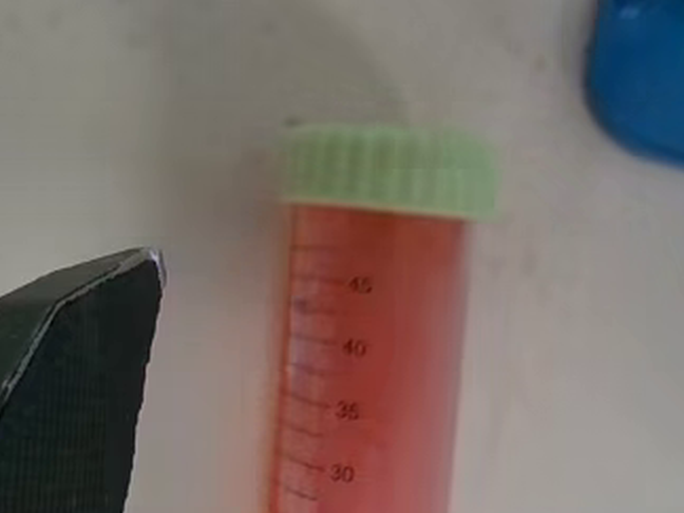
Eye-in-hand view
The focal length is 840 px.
est. distance the red test tube at [366, 435] to the surface at [533, 87] (inches):
2.8
range to the red test tube at [366, 435] (inches):
5.2
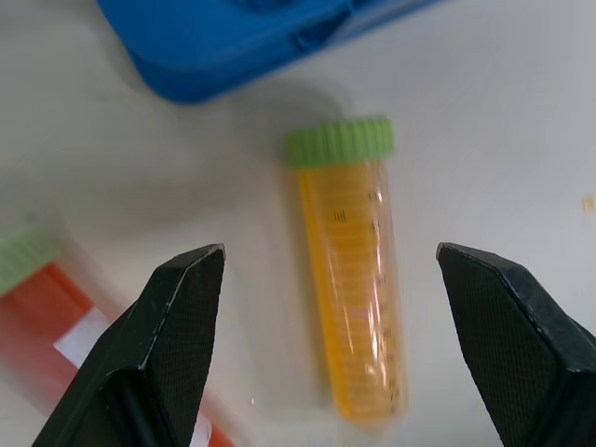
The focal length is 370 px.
est. distance the yellow tube at [349, 280] to the surface at [155, 433] (inches):
3.4
range to the yellow tube at [349, 280] (inches):
5.3
